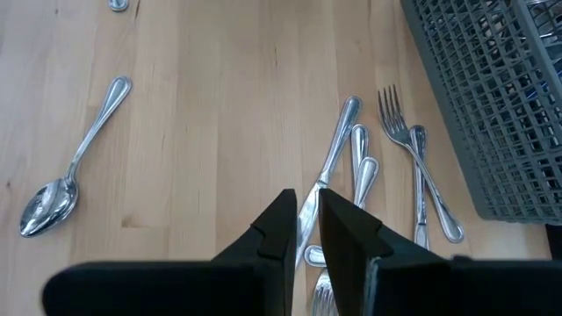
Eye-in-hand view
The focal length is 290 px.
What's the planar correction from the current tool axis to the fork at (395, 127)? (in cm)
Move the gripper 12.5 centimetres right and 3.0 centimetres down.
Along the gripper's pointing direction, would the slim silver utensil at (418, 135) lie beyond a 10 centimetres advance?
yes
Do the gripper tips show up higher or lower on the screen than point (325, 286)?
The gripper tips are higher in the photo.
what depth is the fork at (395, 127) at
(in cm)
Around 33.5 centimetres.
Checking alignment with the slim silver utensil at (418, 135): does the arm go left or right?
Confirmed: right.
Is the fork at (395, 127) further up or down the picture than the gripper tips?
The fork at (395, 127) is further up in the picture.
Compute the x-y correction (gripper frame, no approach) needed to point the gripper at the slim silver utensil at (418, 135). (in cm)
It's 15.2 centimetres right and 3.9 centimetres down.
